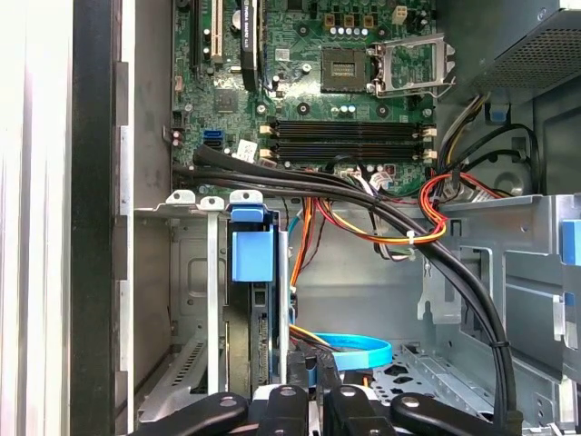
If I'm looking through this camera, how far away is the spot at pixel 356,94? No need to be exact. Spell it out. three hundred thirty-six millimetres
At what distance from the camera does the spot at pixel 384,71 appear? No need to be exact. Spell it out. three hundred thirty-one millimetres
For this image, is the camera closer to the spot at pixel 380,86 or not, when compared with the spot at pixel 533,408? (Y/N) N
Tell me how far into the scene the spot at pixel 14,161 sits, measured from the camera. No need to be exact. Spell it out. three hundred thirty-four millimetres
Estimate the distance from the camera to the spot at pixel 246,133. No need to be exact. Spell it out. three hundred twenty-nine millimetres
